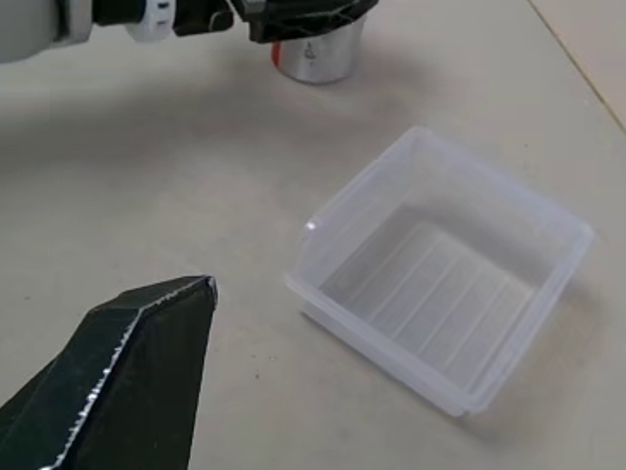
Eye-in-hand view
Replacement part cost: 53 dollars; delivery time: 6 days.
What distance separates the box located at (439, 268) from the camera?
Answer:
32.2 centimeters.
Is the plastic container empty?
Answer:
Yes, it's empty.
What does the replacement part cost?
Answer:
53 dollars
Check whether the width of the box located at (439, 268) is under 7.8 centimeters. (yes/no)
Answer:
No.
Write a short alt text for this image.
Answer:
A clear plastic container on a pale surface, with a dark gripper finger at the lower left and part of a robot arm at the top.
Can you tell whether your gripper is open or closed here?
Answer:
It looks open, though only one dark finger is clearly visible at the lower left.
